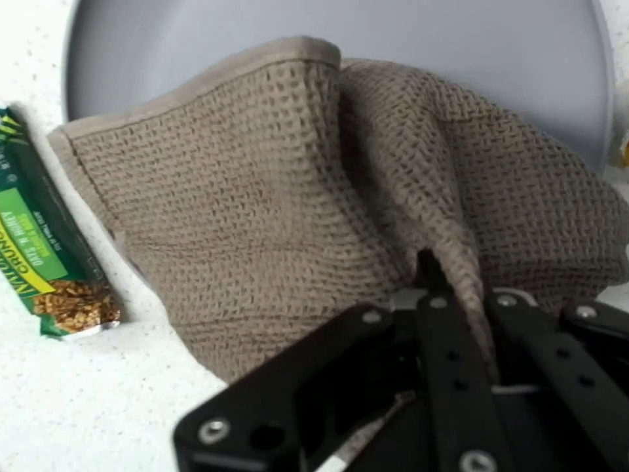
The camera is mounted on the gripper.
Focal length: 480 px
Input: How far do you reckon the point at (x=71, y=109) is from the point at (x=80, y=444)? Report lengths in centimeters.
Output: 25.4
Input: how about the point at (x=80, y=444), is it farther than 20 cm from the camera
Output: Yes.
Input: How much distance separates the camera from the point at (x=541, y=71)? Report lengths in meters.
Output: 0.219
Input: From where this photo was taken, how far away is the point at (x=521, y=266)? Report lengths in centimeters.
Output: 16.1
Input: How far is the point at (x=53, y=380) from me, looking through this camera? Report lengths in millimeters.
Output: 344
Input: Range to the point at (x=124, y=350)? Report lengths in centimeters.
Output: 32.7
